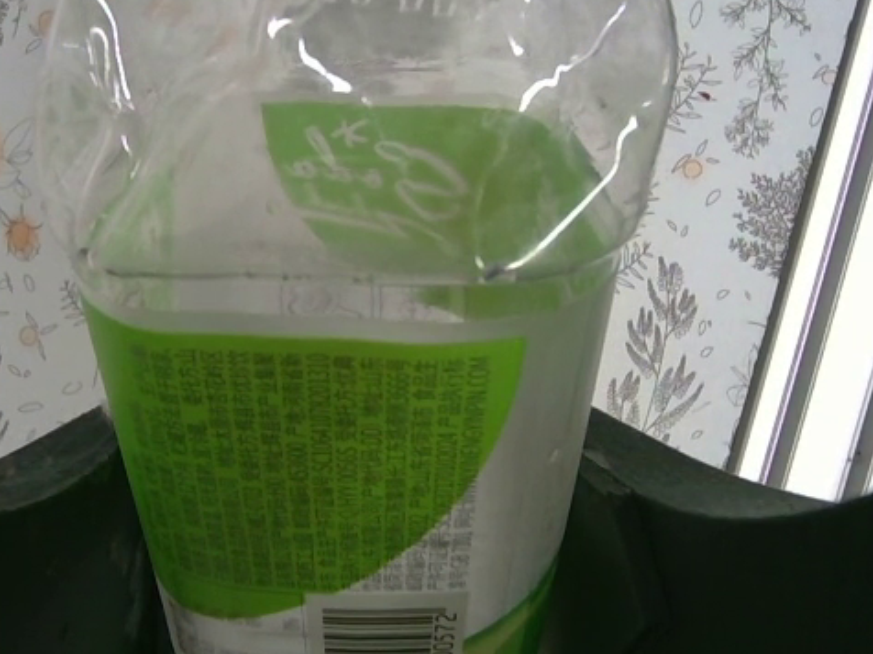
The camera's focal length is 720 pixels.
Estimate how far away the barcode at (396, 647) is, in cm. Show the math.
True size ≈ 1.6 cm
Edge pixels: (310, 647), (459, 647)
Size in the image = 459 - 310 = 149 px
Distance from the camera = focal length * true size / size in the image = 720 * 1.6 / 149 = 7.7 cm
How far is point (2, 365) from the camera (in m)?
0.35
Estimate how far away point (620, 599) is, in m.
0.07
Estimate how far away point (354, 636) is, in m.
0.08
